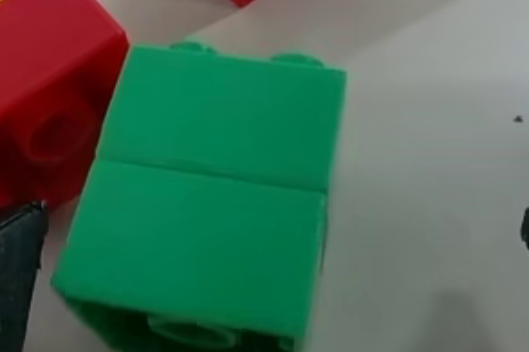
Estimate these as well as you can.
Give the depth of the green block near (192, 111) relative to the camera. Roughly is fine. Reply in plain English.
The camera's distance to the green block near (192, 111) comes out to 10 centimetres.
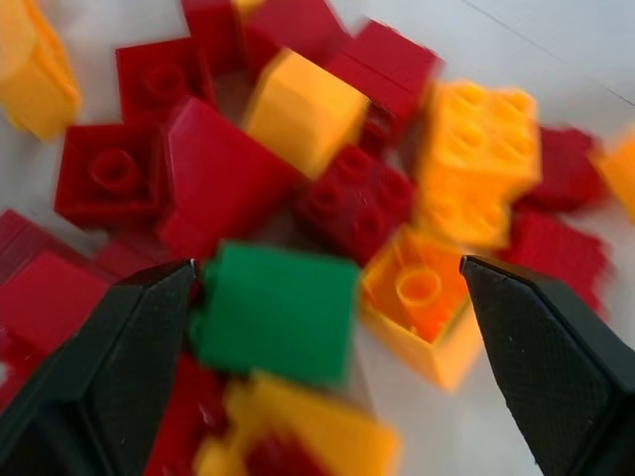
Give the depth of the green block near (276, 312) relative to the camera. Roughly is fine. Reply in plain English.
The camera's distance to the green block near (276, 312) comes out to 10 centimetres.
